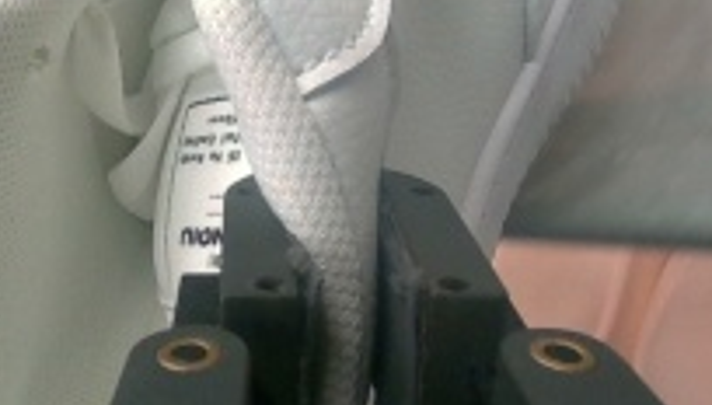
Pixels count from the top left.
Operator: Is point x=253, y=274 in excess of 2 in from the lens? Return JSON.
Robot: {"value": true}
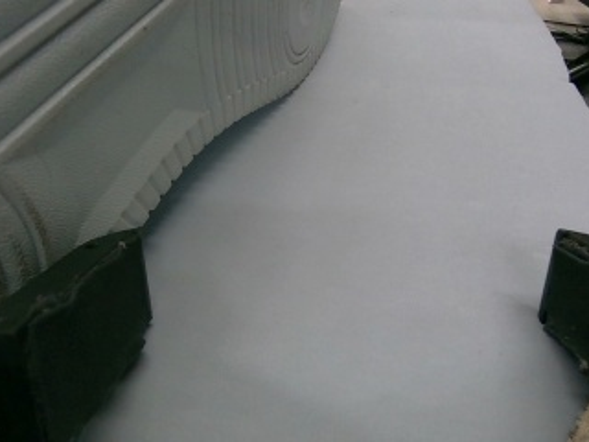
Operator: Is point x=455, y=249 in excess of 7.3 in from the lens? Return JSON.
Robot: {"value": false}
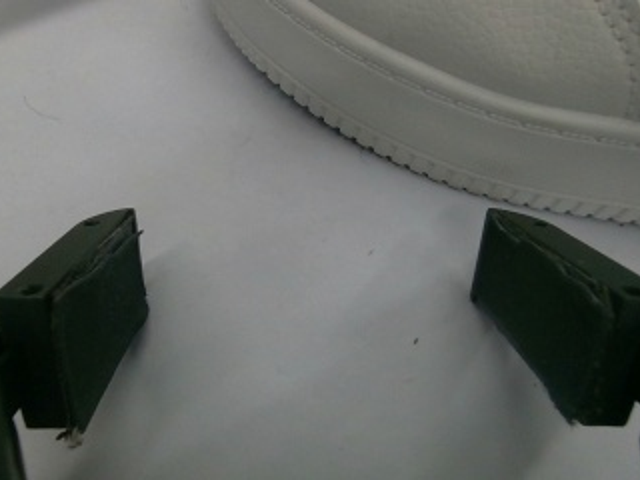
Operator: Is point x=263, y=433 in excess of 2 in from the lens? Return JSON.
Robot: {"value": true}
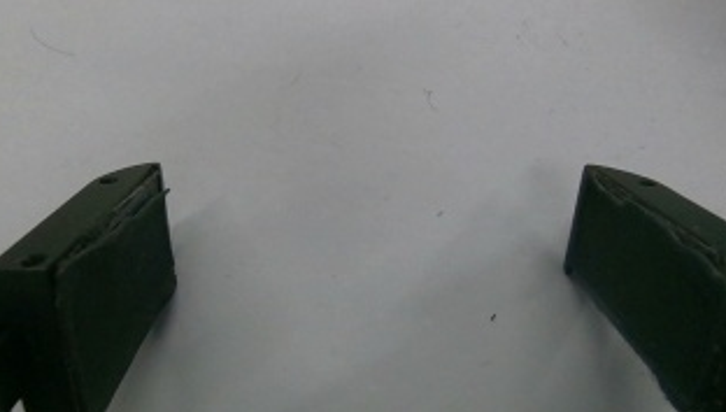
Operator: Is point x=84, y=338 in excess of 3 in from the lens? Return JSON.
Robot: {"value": false}
